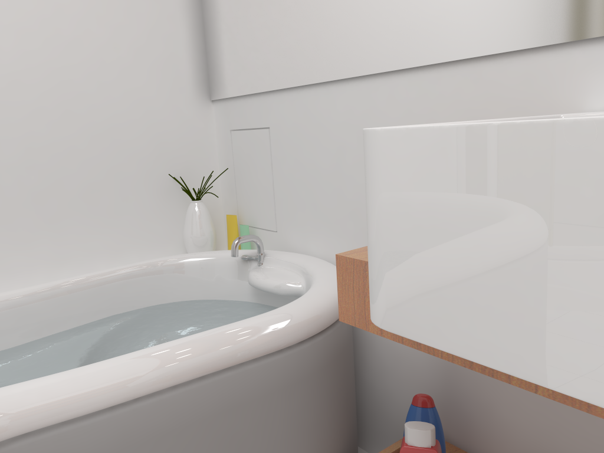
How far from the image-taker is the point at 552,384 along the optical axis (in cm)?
43

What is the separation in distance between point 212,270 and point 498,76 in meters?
0.97

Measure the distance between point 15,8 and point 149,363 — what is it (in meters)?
1.16

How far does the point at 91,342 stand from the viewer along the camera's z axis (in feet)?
4.28

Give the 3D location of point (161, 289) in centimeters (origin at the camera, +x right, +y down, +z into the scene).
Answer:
(-42, 19, 156)

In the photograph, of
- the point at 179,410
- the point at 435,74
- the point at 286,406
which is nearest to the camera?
the point at 179,410

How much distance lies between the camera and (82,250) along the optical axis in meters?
1.65

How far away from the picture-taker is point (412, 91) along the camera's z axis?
1169 millimetres

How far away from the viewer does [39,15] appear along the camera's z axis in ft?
4.93

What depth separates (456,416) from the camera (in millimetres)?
1222

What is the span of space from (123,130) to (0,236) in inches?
19.0

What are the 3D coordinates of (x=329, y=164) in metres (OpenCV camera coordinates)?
(0.07, -0.17, 1.43)

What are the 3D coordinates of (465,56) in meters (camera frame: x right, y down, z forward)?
(0.33, -0.34, 1.04)

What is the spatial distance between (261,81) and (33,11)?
0.67 metres

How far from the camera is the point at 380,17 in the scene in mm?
1194

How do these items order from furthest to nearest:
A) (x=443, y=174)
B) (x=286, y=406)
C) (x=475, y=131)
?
(x=286, y=406), (x=443, y=174), (x=475, y=131)

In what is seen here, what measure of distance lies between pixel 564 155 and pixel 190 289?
1336 mm

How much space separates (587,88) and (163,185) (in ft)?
4.34

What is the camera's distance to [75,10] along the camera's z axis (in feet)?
5.12

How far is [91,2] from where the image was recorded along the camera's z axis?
159 centimetres

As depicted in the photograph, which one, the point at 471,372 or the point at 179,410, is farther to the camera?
the point at 471,372

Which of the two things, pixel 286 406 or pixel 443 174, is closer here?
pixel 443 174

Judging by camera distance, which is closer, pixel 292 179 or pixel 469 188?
pixel 469 188
